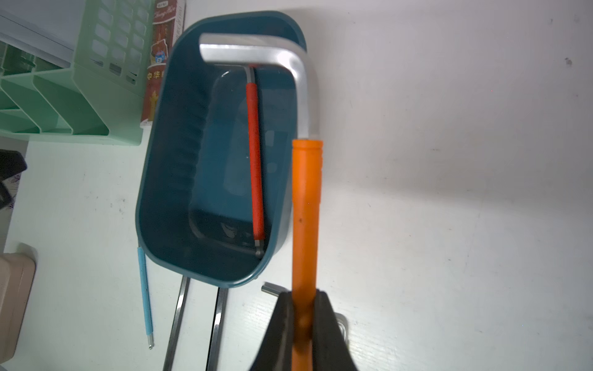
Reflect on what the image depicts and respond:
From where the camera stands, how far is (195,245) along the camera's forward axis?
0.799 ft

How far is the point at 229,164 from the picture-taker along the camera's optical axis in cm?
26.7

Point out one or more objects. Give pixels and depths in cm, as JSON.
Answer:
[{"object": "white desktop", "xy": [449, 224], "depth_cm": 19.6}, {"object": "storage box", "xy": [166, 179], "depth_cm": 24.5}, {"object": "orange hex key", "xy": [306, 205], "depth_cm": 7.9}]

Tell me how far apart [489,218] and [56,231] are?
24.18 inches

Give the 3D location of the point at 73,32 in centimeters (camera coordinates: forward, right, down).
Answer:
(28.5, -30.7, -19.4)

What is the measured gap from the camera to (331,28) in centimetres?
25.2

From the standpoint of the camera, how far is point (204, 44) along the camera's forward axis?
0.246 ft

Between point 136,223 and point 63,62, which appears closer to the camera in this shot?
point 136,223

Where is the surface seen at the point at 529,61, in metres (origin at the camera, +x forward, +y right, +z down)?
(0.192, 0.216, -0.106)

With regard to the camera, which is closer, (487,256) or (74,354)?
(487,256)

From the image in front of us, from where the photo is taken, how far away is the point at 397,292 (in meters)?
0.202

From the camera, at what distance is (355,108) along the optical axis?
0.233m

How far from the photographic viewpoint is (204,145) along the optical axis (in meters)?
0.281

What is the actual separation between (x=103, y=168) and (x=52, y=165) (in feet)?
0.443

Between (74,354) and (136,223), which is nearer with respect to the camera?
(136,223)

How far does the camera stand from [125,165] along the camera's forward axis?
32.9 centimetres

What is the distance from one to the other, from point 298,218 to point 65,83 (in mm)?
416

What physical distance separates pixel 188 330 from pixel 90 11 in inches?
15.69
